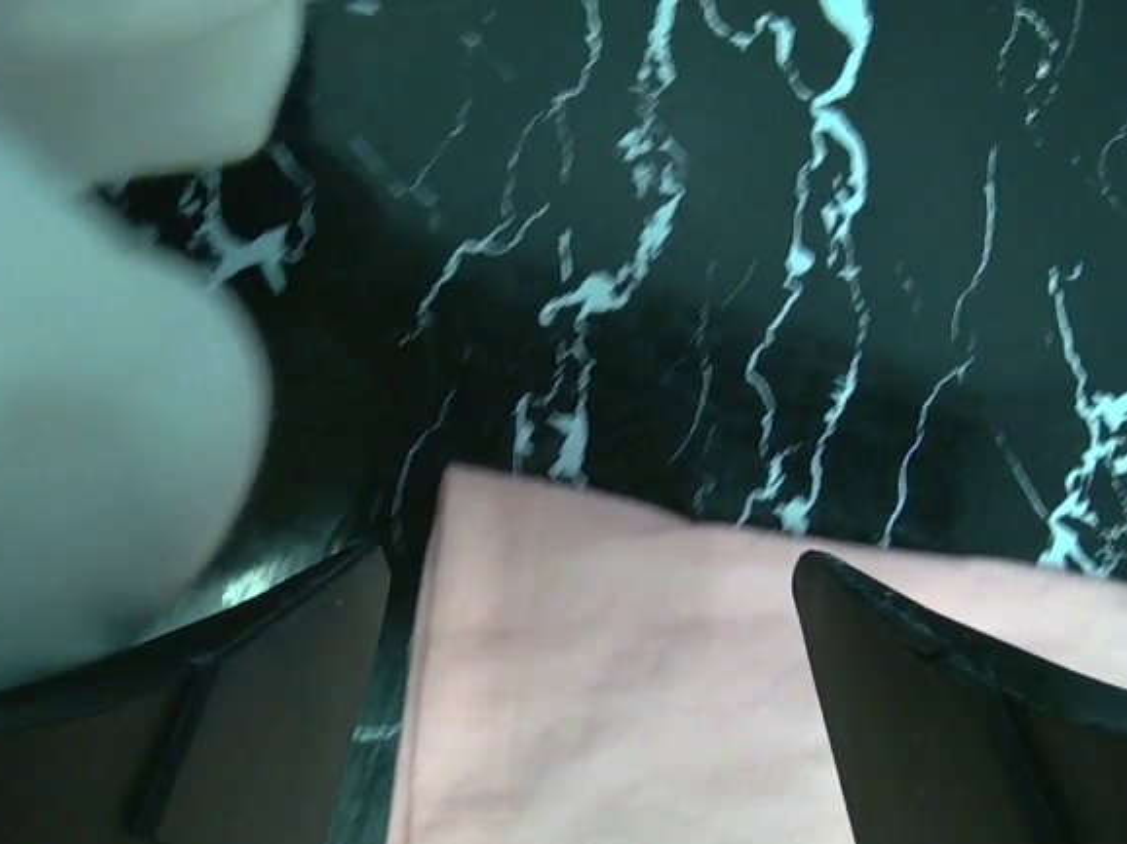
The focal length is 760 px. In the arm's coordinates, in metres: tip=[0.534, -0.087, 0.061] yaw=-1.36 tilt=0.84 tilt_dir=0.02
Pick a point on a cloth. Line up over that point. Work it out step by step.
Cloth: at (617, 768)
Going straight down, the gripper lands at: (552, 541)
Offset right in the picture: about 0.018 m
Offset up in the picture: about -0.062 m
Picture right, in the arm's axes = (cos(yaw), sin(yaw)) = (cos(-1.36), sin(-1.36)) = (0.209, -0.978)
Picture up, in the arm's axes = (-sin(yaw), cos(yaw)) = (0.978, 0.209)
Move = offset right * picture right + offset up * picture up = 0.018 * (0.209, -0.978) + (-0.062) * (0.978, 0.209) = (-0.057, -0.031) m
Goal = tip + move = (0.534, -0.087) + (-0.057, -0.031) = (0.477, -0.118) m
Length of the move = sqrt((-0.057)^2 + (-0.031)^2) = 0.065 m
Lined up to begin with (within 0.02 m)? 0.065 >= 0.02, so no
